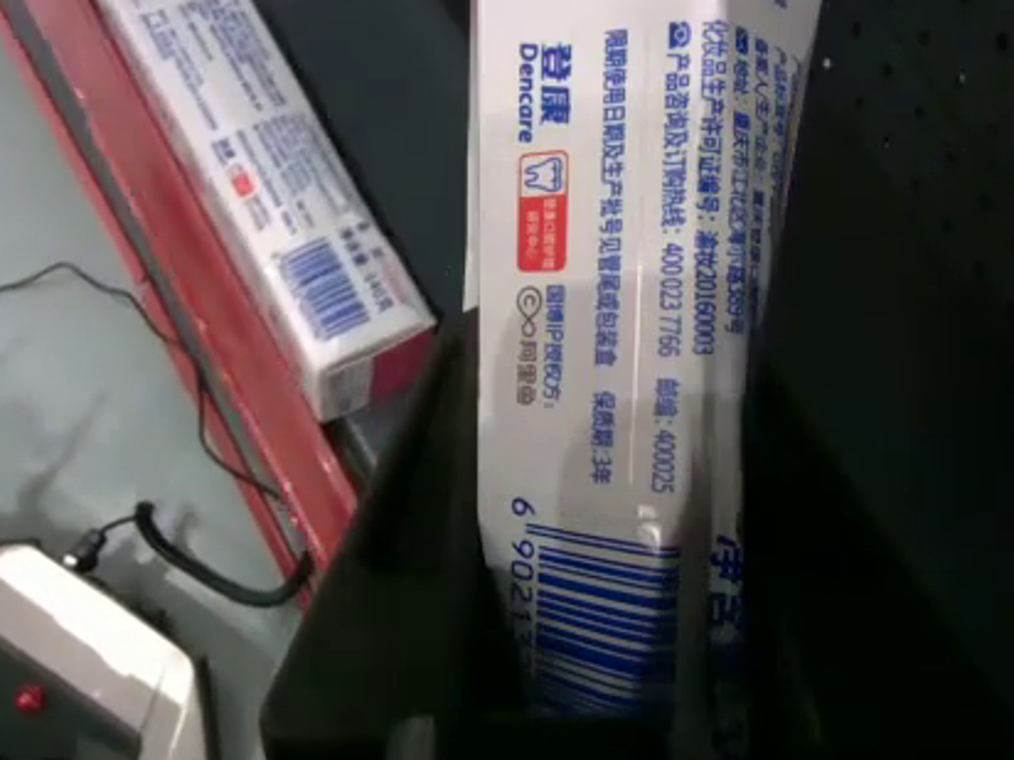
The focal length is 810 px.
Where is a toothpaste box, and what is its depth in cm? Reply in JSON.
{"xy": [318, 264], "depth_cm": 25.7}
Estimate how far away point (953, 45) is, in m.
0.360
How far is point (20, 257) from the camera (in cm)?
125.4
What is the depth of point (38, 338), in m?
1.213
